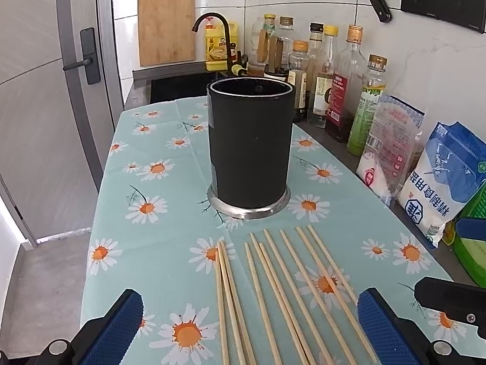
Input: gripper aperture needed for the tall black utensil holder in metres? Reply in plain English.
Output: The real width of the tall black utensil holder is roughly 0.101 meters.
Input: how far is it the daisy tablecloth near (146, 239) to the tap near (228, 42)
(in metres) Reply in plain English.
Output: As the crow flies, the daisy tablecloth to the tap is 0.973 meters.
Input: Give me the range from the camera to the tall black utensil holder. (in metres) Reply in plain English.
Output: The tall black utensil holder appears at a camera distance of 0.301 meters.
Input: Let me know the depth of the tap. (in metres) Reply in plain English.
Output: From where the picture was taken, the tap is about 0.941 meters away.
